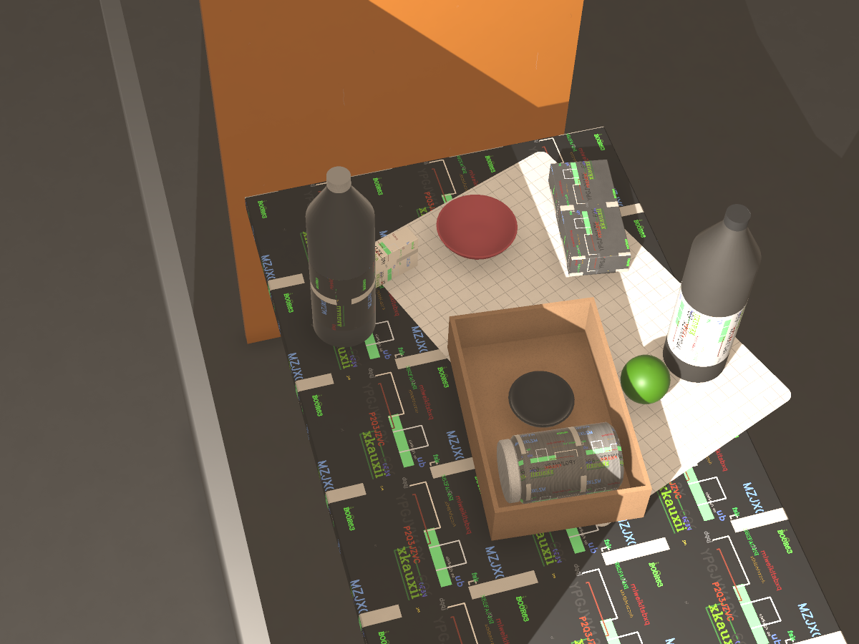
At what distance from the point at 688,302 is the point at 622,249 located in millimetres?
221

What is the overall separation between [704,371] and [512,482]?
1.108 feet

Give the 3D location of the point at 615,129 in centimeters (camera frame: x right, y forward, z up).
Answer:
(39.3, 310.7, 40.7)

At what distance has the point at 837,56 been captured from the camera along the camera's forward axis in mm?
3250

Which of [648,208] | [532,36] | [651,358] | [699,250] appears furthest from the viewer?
[648,208]

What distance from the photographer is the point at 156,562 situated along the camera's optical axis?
2506mm

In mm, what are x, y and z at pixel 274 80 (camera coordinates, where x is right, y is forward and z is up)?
(-236, 2233, 368)

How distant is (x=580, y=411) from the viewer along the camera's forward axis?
1.974 m

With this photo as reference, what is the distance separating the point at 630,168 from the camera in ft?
9.993

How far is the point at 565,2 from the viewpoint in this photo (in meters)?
2.272

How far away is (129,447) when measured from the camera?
2635 millimetres

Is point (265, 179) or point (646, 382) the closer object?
point (646, 382)

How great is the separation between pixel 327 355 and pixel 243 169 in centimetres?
48.8

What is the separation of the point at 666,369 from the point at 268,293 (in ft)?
3.080

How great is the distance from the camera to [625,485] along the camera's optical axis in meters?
1.911

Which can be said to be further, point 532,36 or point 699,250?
point 532,36

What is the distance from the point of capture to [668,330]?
2.000m
